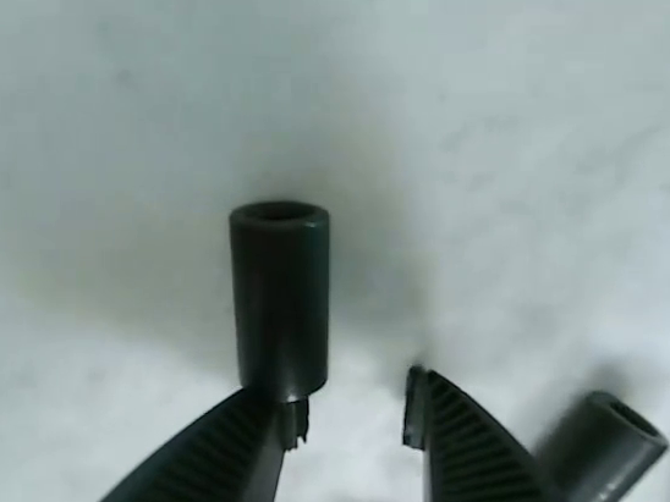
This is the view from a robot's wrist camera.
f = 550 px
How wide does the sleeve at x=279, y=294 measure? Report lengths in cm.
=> 1.8 cm
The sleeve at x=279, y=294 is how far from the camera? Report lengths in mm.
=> 104 mm
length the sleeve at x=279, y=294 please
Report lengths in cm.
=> 4.1 cm
